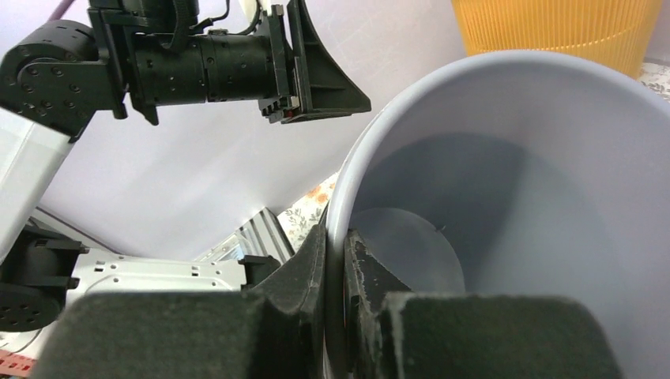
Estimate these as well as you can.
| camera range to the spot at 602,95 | 16.6 cm |
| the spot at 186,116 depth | 63.3 cm |
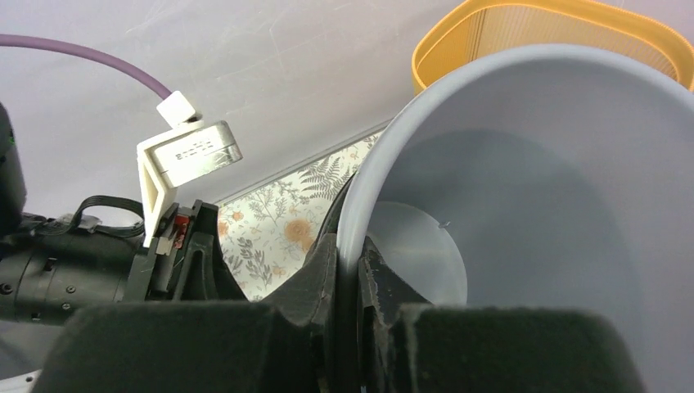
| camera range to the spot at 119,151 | 53.7 cm |
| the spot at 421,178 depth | 20.3 cm |
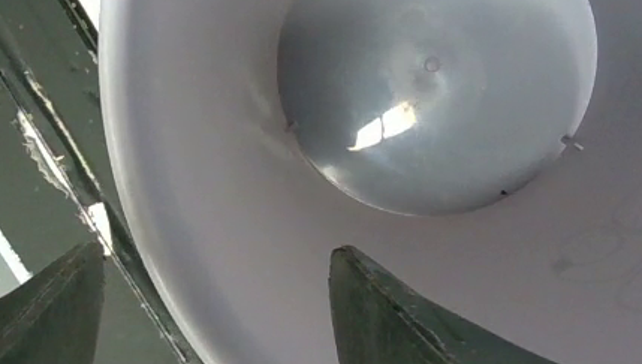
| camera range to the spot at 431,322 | 10.3 cm |
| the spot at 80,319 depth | 11.9 cm |
